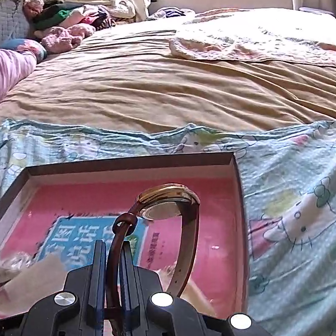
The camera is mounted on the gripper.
Q: farther from camera: the surface at <191, 11> than the gold-cased wristwatch @ <165, 203>? Yes or no?
A: Yes.
Q: Which has the larger depth value, the surface at <194, 323> or the box @ <130, 162>? Reply in plain English.
A: My answer is the box @ <130, 162>.
Q: The surface at <41, 245> further away than the surface at <205, 123>? Yes or no?
A: No.
Q: In this picture, how far from the camera is the surface at <33, 296>, in cm? Reply in plain English.
A: The camera is 19.6 cm from the surface at <33, 296>.
Q: Which is closer to where the photo was taken from, the surface at <14, 264> or the surface at <163, 102>? Reply in plain English.
A: It looks like the surface at <14, 264> is nearer.
Q: Estimate the distance that separates the box @ <130, 162> and the surface at <33, 296>. Measure in cm. Reply in plain English.
A: I get 19.5 cm.
